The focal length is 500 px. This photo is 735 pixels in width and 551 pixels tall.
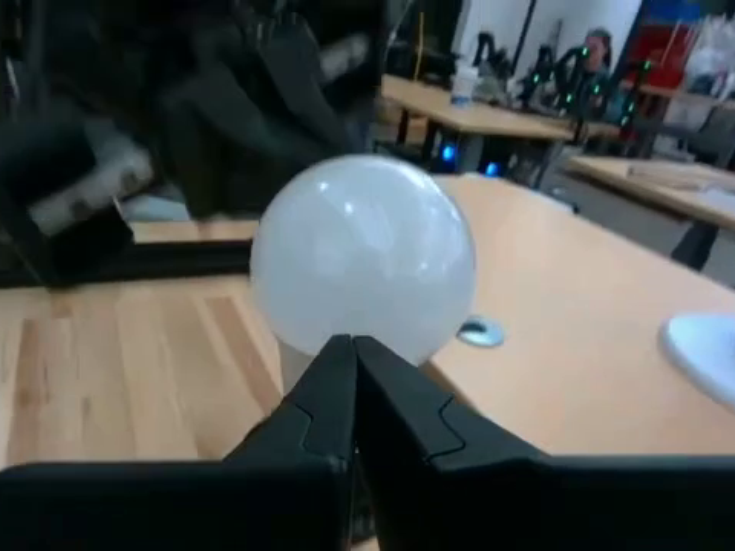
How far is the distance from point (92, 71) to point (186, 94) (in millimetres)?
58

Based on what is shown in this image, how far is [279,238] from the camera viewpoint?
0.128 meters

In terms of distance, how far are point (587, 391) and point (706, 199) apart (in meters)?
1.040

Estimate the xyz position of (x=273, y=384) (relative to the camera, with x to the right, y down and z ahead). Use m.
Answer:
(-0.093, 0.107, 0.483)

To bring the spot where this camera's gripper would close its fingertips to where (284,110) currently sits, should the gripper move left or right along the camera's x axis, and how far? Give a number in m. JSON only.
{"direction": "left", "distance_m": 0.030}

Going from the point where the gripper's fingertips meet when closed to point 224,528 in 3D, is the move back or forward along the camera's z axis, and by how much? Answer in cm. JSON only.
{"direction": "back", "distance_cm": 7.5}

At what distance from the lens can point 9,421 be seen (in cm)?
37.1

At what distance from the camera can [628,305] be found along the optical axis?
2.707ft

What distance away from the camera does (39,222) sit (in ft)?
0.506

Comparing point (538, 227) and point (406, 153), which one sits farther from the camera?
point (406, 153)

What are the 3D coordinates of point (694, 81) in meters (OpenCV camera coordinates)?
(2.852, -1.702, 4.655)

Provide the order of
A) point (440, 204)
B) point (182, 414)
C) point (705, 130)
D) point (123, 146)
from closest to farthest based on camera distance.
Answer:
point (440, 204), point (123, 146), point (182, 414), point (705, 130)

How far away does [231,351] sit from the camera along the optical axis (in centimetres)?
51.5

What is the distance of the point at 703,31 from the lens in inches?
188.46

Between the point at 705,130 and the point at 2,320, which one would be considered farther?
the point at 705,130

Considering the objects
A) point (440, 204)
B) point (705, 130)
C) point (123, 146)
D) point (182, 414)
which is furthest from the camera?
point (705, 130)

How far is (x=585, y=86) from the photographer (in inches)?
126.93

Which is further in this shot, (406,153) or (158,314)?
(406,153)

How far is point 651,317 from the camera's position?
2.625 feet

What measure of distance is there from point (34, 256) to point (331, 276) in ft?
0.367

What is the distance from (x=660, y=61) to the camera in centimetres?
487.9

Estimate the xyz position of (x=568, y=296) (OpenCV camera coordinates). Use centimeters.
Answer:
(30.9, 3.2, 80.8)

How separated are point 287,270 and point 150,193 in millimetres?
94

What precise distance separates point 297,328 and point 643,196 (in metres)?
1.501

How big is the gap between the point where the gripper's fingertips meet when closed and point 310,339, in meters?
0.021

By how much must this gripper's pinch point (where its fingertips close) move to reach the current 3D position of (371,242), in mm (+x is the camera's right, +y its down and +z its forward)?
(2, -26, 16)

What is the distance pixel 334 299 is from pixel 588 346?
631 millimetres
